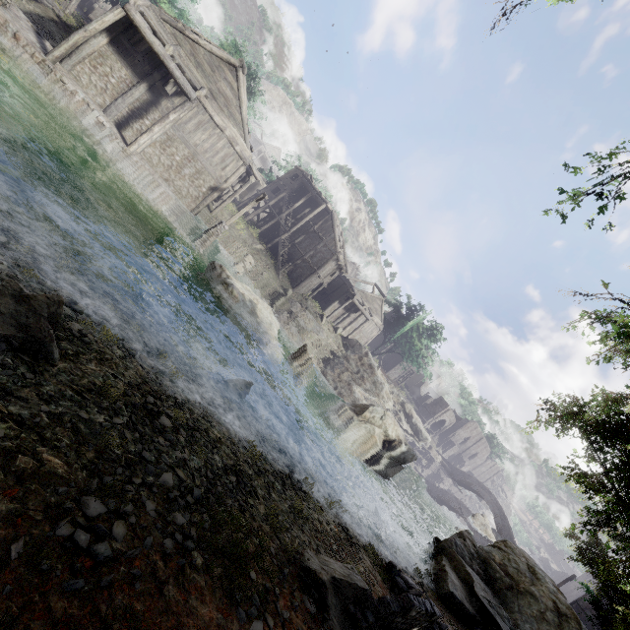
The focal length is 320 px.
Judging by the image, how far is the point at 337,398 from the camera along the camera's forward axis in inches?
837

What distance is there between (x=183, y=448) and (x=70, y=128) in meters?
18.9

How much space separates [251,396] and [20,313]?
27.4 feet

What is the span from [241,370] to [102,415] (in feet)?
30.2

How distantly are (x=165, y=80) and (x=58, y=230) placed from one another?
53.0 ft

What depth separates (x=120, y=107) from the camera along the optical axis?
18.7 m

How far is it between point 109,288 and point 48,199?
399cm

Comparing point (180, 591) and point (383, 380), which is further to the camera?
point (383, 380)

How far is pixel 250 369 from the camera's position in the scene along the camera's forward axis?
48.2 feet

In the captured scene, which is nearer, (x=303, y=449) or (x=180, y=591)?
(x=180, y=591)

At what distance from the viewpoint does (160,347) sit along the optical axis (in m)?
8.18

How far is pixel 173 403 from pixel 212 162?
2032 centimetres

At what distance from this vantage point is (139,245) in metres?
13.6

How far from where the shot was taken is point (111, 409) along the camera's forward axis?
4.63 meters

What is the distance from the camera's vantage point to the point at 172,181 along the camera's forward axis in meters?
21.7

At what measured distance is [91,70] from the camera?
17.7m

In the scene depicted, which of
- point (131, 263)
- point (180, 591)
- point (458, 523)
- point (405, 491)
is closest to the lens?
point (180, 591)

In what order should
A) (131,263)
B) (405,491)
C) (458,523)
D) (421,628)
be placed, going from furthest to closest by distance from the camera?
(458,523) → (405,491) → (131,263) → (421,628)

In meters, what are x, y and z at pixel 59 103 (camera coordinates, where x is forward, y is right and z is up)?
(16.41, -13.30, 11.00)

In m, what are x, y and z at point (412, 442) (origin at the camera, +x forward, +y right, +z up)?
(46.38, 14.42, -18.77)

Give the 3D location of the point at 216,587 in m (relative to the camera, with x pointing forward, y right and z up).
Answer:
(3.50, -1.10, -3.03)

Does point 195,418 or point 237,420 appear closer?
point 195,418

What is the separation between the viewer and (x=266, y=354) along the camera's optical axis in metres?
17.1
